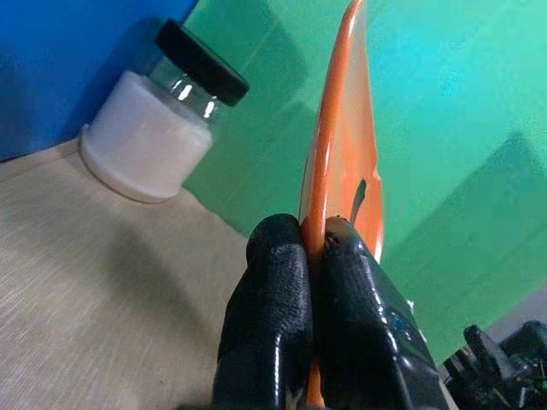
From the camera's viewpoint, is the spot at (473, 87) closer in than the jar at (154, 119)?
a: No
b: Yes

a

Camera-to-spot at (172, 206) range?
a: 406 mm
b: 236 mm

a

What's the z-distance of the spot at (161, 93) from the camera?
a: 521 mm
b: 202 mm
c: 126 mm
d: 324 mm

d

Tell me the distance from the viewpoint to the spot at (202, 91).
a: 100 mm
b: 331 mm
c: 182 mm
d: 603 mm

b

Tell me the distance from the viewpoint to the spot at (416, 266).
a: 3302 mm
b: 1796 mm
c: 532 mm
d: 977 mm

c

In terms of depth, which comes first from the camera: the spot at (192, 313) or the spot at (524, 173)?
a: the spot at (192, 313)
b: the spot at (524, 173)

a

